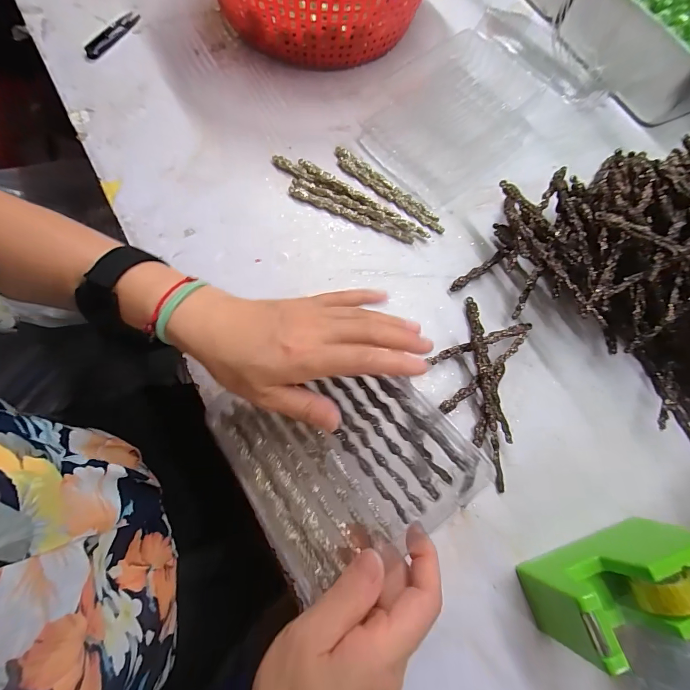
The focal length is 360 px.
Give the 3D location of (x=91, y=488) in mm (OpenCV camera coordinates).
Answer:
(-159, 90, 225)

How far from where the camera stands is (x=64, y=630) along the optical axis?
0.174 meters

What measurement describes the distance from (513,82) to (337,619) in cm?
59.5

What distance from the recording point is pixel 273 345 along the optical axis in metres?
0.239

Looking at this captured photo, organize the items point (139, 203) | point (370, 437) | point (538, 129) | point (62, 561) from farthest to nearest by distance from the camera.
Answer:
point (538, 129) → point (139, 203) → point (370, 437) → point (62, 561)

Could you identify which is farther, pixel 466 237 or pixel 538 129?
pixel 538 129

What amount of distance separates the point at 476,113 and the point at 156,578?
1.994 feet

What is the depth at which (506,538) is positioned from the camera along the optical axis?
0.320m

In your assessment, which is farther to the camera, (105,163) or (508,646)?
(105,163)

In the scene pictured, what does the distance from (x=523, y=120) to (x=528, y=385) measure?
0.346m

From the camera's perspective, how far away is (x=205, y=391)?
338 millimetres

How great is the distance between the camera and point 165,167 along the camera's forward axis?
41.8 centimetres

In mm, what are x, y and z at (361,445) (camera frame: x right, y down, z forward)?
(12, 74, 262)

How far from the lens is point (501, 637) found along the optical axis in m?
0.291

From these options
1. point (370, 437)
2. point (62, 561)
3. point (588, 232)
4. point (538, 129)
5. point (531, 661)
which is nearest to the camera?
point (62, 561)

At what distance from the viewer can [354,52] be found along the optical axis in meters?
0.467

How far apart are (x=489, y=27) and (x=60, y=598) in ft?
2.324

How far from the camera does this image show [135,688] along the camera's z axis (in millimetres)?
224

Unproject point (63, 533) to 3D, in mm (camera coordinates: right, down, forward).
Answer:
(-149, 99, 189)

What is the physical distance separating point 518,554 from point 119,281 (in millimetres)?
393

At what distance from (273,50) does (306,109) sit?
3.34 inches

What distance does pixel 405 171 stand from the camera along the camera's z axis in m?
0.444

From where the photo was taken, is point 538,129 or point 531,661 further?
point 538,129
